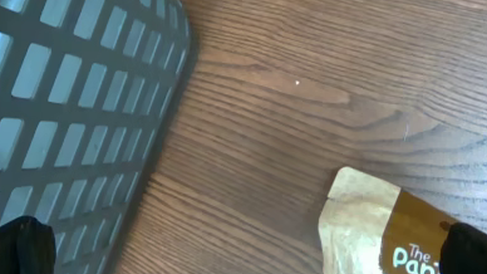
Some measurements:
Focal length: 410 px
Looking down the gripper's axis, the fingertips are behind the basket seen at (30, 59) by 4.0 inches.
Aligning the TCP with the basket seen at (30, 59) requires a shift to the left.
